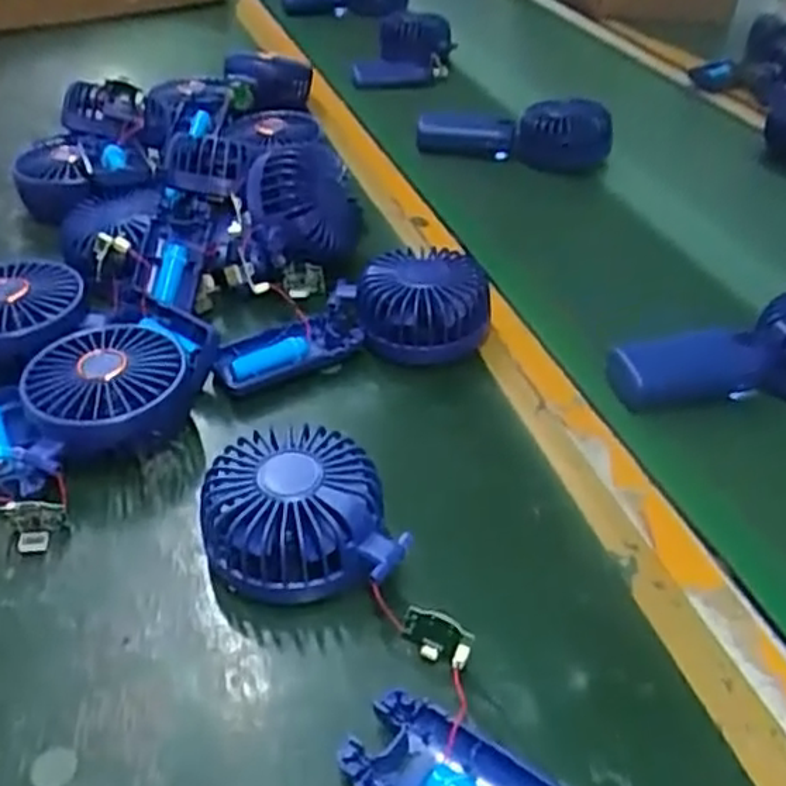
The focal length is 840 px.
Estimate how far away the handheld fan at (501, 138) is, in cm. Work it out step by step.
Endpoints: (415, 136), (612, 136)
Real span ≈ 18.7 cm
Span in the image = 612 - 415 = 197 px
Depth = focal length · real span / span in the image = 840 · 18.7 / 197 = 79.7 cm
